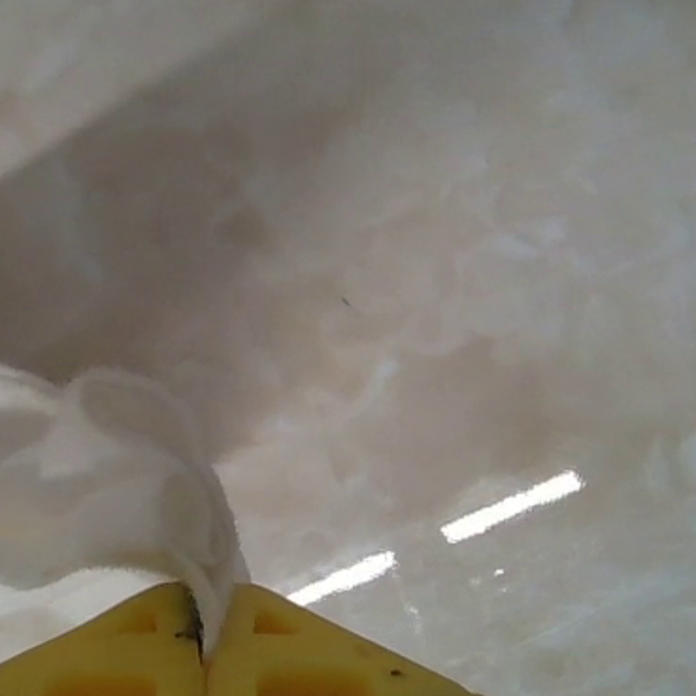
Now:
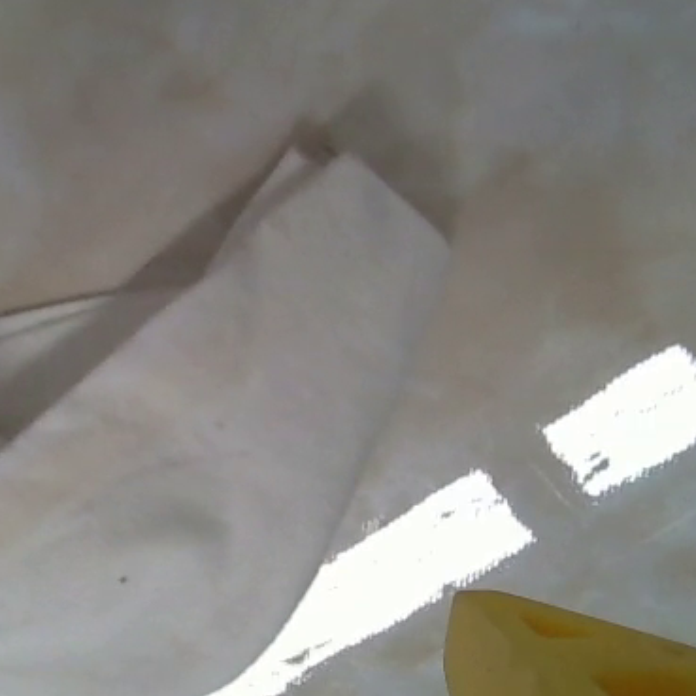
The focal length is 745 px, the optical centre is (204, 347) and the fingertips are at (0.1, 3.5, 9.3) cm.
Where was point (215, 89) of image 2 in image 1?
[270, 236]
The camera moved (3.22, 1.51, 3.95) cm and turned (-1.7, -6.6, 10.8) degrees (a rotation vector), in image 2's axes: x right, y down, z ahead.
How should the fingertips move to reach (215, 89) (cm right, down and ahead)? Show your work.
In image 1: (270, 236)
Lens distortion: small
Corrected for the turn = (270, 236) rotated by (1.7, 6.6, -10.8) degrees = (333, 193)
Shift in x = 333 - 215 = 118 px
Pixels from centre = 333 - 204 = 129 px
Depth = (focal length · move right - pixels from centre · move ahead) / shift = (745 · 3.22 - 129 · 3.95) / 118 = (2398.9 - 509.55) / 118 = 1889.35 / 118 = 16.0 cm
Right of the camera = (x - centre x) · depth / focal length = (215 - 204) · 16.0 / 745 = 0.2 cm
Down from the camera = (y - centre y) · depth / focal length = (89 - 347) · 16.0 / 745 = -5.5 cm
Offset = (right, down, depth) - fingertips = (0.2, -5.5, 16.0) - (0.1, 3.5, 9.3) = (0.1, -9.0, 6.7) cm
Between the fingers? no
